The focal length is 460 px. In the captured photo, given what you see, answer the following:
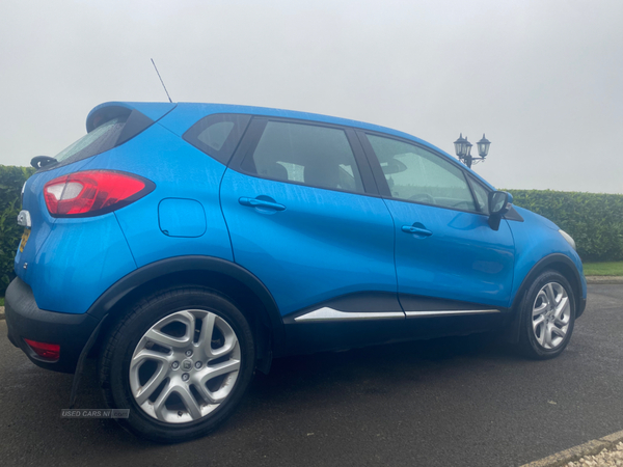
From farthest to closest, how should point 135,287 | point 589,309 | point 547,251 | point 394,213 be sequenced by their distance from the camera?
point 589,309, point 547,251, point 394,213, point 135,287

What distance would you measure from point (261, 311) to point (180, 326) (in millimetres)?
424

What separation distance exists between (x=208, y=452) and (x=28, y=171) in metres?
4.60

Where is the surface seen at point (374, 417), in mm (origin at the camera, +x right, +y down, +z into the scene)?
(360, 1057, 2623)

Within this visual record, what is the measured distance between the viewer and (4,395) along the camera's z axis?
278 cm

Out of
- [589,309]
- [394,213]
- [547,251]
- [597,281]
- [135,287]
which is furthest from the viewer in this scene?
[597,281]

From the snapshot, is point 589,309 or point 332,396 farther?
point 589,309

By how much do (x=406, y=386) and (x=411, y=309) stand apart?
0.60 meters

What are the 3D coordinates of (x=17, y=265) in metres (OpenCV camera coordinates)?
(-1.54, 0.17, 2.39)

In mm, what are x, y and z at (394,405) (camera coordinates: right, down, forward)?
(507, 1056, 2811)

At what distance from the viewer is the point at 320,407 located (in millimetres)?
2744

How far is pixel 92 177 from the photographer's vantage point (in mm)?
2098

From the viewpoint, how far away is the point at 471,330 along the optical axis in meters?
3.35

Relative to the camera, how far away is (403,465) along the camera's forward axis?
2.14 meters

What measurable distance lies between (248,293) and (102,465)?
1007mm

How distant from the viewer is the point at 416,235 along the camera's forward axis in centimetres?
295

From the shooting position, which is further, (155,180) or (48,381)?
(48,381)

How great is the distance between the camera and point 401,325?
290 cm

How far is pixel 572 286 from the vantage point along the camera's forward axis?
3.99 metres

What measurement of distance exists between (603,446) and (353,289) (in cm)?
147

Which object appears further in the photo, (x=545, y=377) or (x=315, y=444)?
(x=545, y=377)

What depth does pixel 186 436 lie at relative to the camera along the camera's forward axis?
2248 millimetres

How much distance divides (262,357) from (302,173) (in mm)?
1070
